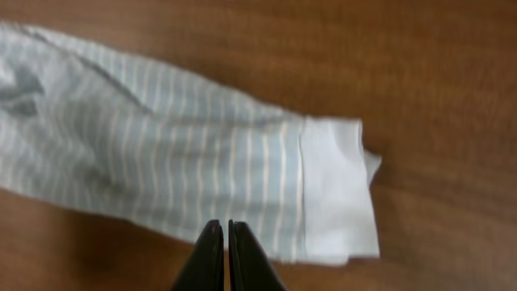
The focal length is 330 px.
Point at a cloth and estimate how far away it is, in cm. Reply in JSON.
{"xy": [83, 125], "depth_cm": 22.8}
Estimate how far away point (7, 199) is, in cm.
23.1
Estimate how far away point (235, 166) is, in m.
0.201
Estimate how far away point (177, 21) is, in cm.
22.6
